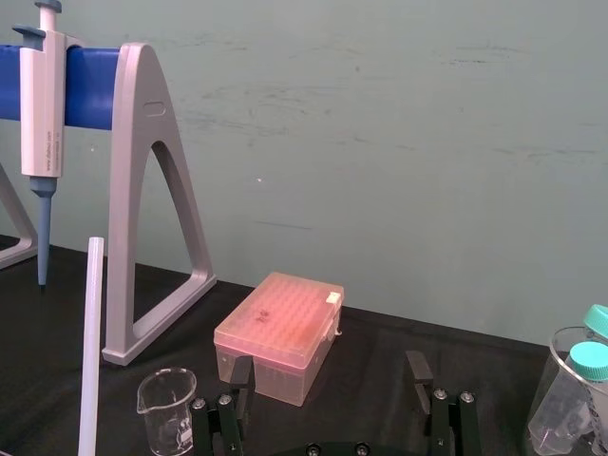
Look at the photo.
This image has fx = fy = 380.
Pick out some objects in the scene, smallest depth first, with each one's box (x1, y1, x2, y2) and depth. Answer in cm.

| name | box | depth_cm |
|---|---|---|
| white plastic rod | [78, 238, 104, 456] | 17.6 |
| small glass beaker | [523, 327, 605, 456] | 24.5 |
| small glass beaker | [137, 368, 197, 456] | 27.7 |
| white micropipette | [14, 0, 67, 291] | 29.9 |
| pipette stand | [103, 44, 217, 365] | 31.7 |
| pink pipette tip box | [214, 273, 344, 406] | 32.5 |
| pipette stand | [0, 163, 37, 270] | 52.0 |

